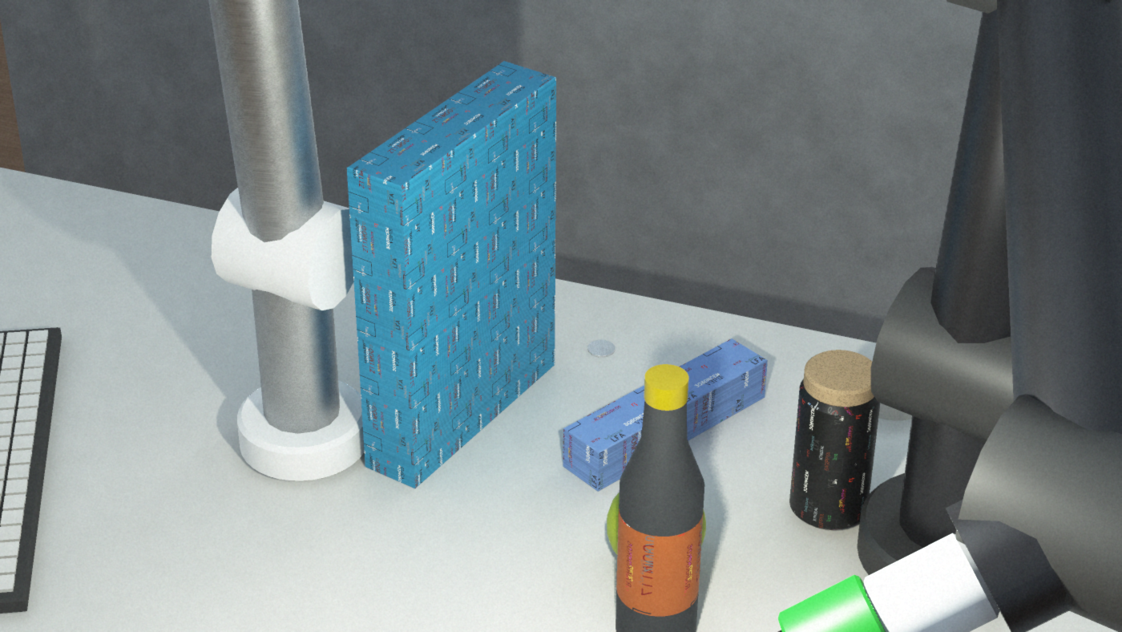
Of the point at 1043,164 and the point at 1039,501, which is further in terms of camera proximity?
the point at 1043,164

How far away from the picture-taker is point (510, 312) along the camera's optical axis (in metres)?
1.692

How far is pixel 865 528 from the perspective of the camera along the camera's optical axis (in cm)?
156.3

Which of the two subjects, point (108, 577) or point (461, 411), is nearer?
point (108, 577)

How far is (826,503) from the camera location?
1590 millimetres

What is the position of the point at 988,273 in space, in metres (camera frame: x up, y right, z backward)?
(0.029, 0.293, -1.403)

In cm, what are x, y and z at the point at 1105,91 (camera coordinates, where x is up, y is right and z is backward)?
(13.5, 32.8, -123.4)

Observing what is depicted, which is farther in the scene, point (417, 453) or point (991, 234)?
point (417, 453)

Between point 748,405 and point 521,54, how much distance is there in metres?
0.618

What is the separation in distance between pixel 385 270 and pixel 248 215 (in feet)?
0.364

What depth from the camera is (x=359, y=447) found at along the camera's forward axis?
167.2cm

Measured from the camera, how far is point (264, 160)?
150.2 centimetres

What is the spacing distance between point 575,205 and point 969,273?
3.021 ft

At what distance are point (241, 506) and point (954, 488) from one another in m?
0.559

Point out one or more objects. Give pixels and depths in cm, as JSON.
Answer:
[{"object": "box", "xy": [619, 422], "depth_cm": 165.9}, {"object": "bottle", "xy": [660, 515], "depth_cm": 141.8}]

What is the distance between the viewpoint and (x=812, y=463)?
1.577m

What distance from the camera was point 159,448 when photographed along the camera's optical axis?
1693mm

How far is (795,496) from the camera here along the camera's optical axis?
1.610m
